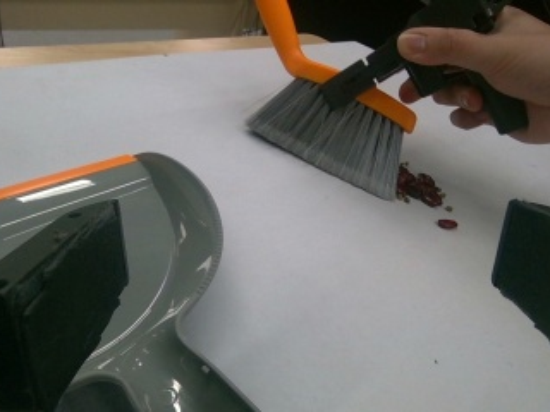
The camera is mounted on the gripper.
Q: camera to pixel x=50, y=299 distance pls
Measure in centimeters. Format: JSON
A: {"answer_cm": 6.0}
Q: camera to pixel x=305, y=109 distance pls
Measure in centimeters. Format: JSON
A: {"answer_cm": 31.3}
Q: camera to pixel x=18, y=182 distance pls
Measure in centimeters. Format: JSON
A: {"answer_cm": 22.0}
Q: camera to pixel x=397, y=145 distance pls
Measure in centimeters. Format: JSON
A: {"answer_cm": 30.8}
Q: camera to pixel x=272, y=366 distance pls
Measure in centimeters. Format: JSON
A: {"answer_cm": 16.8}
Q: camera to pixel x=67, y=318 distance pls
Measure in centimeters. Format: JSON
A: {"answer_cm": 6.5}
